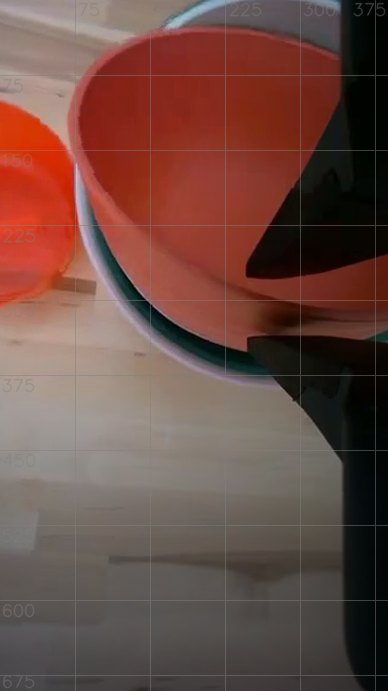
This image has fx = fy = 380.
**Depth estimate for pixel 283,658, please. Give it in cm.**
~25.6 centimeters

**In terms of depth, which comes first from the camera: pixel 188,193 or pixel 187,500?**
Pixel 188,193

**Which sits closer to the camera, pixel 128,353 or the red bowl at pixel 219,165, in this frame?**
The red bowl at pixel 219,165

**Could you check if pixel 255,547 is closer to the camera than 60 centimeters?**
Yes

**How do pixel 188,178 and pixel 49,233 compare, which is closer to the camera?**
Pixel 188,178

